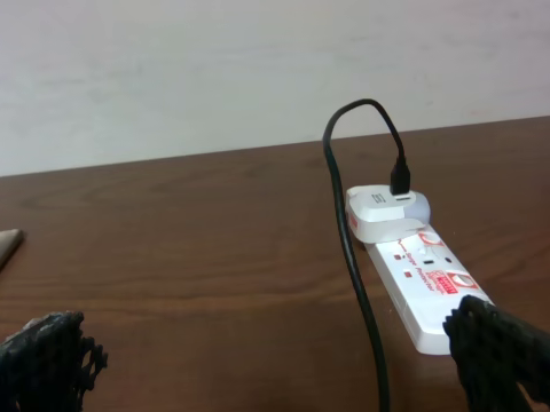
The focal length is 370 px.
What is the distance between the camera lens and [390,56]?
22.12 inches

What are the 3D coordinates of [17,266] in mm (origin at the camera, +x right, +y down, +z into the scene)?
(-284, 66, 393)

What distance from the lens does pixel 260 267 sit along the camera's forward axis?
0.366 meters

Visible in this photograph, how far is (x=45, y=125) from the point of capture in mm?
566

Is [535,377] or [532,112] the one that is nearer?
[535,377]

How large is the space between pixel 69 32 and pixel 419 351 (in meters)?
0.574

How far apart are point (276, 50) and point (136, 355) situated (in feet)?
1.454

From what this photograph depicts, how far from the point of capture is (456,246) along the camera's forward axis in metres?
0.374

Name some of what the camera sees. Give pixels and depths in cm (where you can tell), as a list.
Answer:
- black cable [362, 299]
- white adapter [385, 212]: 33.5 cm
- socket [431, 280]: 29.9 cm

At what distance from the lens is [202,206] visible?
0.473 meters

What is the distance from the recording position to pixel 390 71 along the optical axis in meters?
0.573

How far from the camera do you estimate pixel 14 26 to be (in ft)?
1.615

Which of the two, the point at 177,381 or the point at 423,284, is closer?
the point at 177,381

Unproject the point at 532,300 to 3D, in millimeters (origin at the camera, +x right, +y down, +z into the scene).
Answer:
(208, 77, 310)

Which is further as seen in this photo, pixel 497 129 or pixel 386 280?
pixel 497 129

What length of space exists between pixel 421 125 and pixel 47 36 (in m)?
0.583

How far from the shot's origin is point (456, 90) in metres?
0.598

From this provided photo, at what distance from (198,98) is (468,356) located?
54.3 cm
